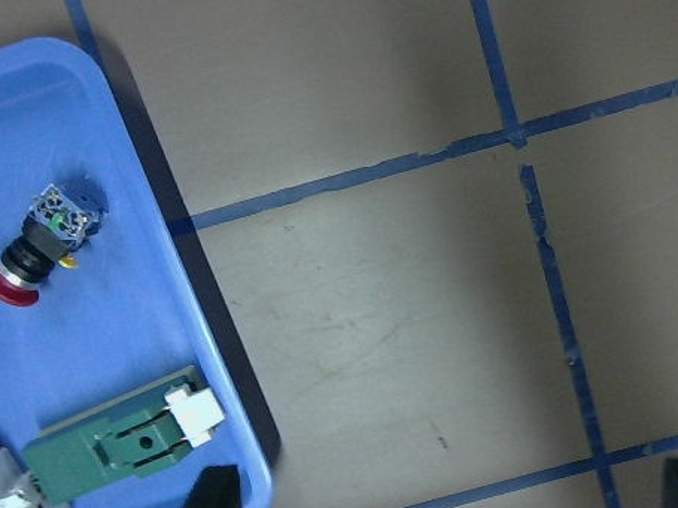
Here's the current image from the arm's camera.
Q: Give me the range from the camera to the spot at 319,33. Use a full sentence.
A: Measured from the camera, the spot at 319,33 is 424mm away.
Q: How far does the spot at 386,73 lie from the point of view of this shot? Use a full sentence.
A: The camera is separated from the spot at 386,73 by 426mm.
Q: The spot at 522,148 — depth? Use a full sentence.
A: By my estimate, the spot at 522,148 is 431mm from the camera.
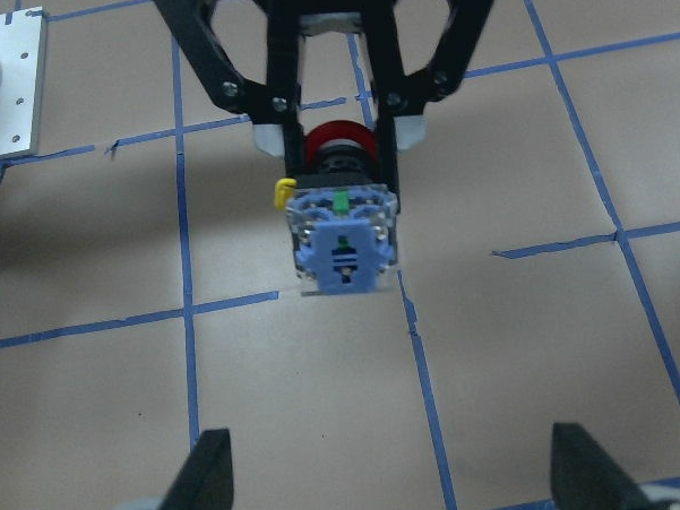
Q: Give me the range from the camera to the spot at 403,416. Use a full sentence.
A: Measured from the camera, the spot at 403,416 is 520mm away.
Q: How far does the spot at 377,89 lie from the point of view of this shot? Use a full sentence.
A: The camera is separated from the spot at 377,89 by 209mm.
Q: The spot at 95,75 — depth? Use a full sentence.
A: By my estimate, the spot at 95,75 is 726mm from the camera.
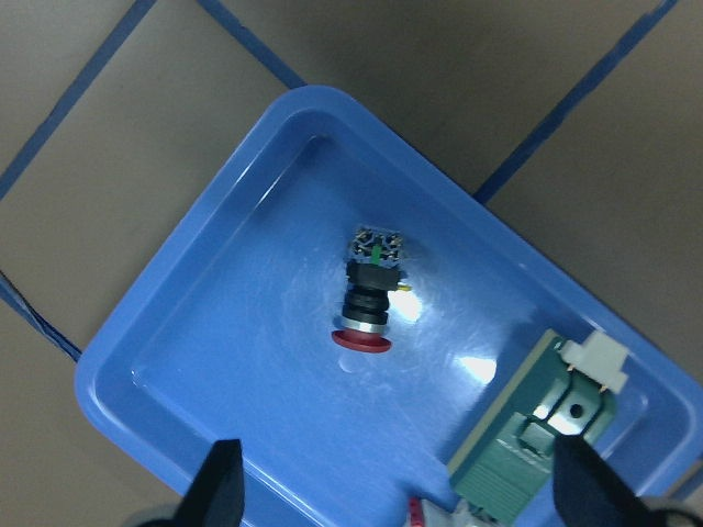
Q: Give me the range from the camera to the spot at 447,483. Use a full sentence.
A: Measured from the camera, the spot at 447,483 is 346mm away.
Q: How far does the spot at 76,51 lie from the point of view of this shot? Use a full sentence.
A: The camera is separated from the spot at 76,51 by 324mm.
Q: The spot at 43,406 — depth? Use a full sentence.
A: By my estimate, the spot at 43,406 is 356mm from the camera.
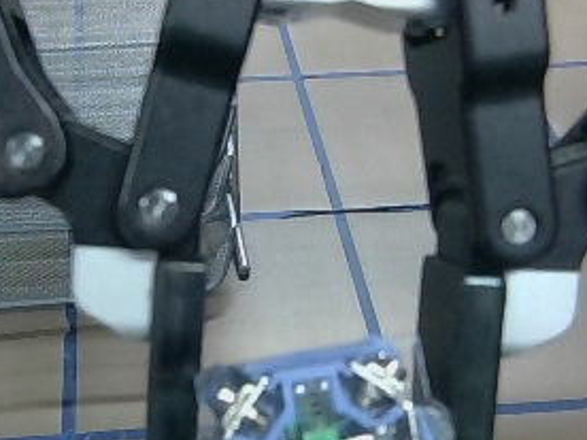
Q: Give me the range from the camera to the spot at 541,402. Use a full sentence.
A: Measured from the camera, the spot at 541,402 is 740mm away.
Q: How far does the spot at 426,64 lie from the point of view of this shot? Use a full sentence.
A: The camera is separated from the spot at 426,64 by 156mm.
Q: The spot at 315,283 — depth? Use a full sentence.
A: By my estimate, the spot at 315,283 is 829mm from the camera.
